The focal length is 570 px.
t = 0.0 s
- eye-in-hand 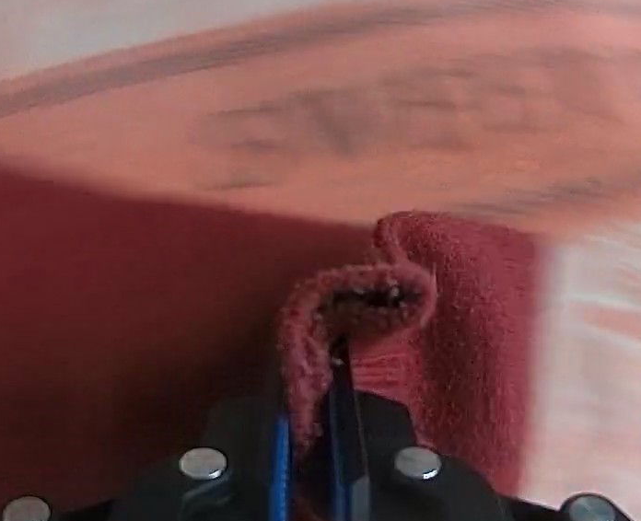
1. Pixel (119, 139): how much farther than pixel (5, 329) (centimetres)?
Approximately 4.0 cm.
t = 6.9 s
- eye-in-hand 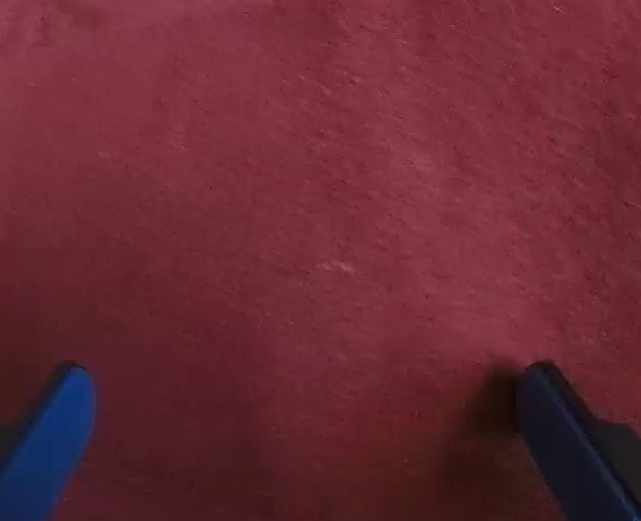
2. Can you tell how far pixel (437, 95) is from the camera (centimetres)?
Approximately 14.3 cm.
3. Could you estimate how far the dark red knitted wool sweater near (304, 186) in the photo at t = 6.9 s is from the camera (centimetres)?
Approximately 14.7 cm.
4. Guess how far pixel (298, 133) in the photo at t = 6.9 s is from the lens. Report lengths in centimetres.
Approximately 15.2 cm.
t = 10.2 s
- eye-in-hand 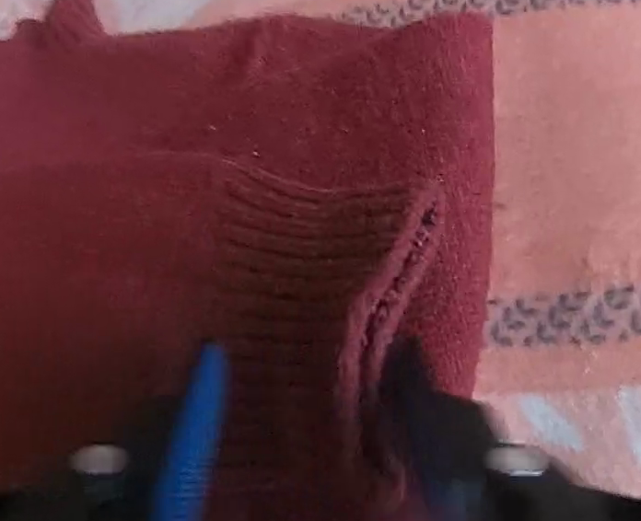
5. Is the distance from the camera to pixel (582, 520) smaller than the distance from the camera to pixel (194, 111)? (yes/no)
Yes.
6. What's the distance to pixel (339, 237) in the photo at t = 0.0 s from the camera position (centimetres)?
Approximately 22.3 cm.
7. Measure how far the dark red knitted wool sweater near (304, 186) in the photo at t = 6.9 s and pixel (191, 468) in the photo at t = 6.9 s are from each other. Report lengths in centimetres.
Approximately 8.0 cm.
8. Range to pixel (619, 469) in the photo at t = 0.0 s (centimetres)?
Approximately 18.9 cm.
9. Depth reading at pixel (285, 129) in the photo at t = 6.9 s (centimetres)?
Approximately 15.4 cm.
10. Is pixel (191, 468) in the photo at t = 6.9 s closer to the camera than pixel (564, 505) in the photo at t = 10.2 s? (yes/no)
No.
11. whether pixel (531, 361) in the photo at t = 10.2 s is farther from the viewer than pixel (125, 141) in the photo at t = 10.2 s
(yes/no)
No.
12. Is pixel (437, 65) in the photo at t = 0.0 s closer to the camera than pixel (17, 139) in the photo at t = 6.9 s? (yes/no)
No.
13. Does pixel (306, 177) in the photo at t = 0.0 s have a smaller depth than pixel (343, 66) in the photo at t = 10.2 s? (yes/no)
No.
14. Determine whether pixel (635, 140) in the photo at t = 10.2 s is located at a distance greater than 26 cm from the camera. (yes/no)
No.
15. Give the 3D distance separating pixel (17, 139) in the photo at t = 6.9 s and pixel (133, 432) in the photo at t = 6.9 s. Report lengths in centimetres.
Approximately 11.9 cm.
